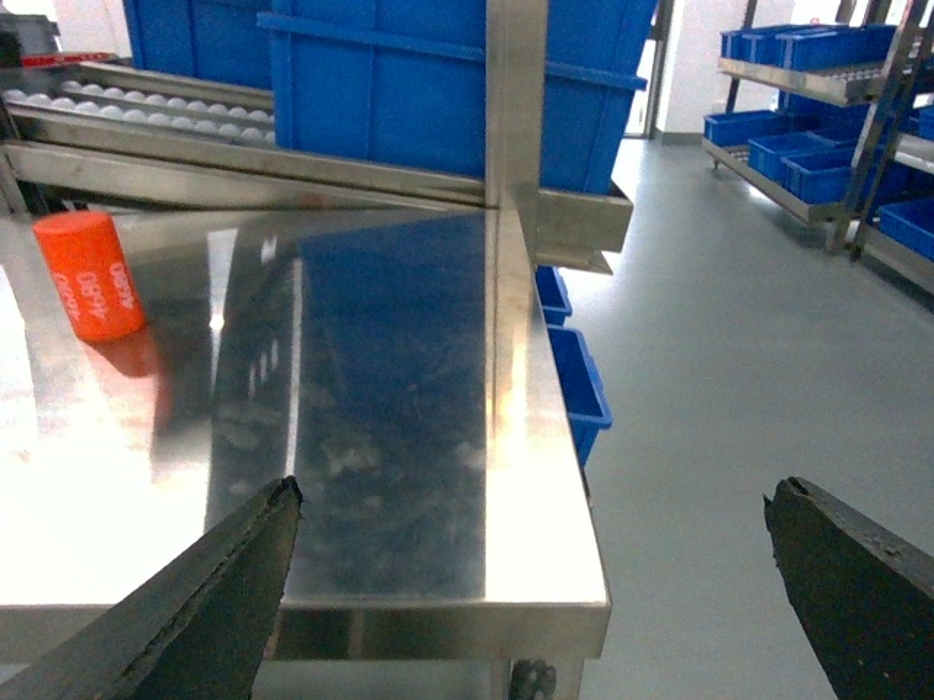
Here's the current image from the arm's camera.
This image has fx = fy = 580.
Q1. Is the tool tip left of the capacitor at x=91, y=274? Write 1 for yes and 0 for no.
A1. 0

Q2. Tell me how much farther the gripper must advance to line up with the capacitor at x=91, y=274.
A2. roughly 29.4 cm

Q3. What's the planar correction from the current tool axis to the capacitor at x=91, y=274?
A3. left by 27.8 cm; down by 7.7 cm

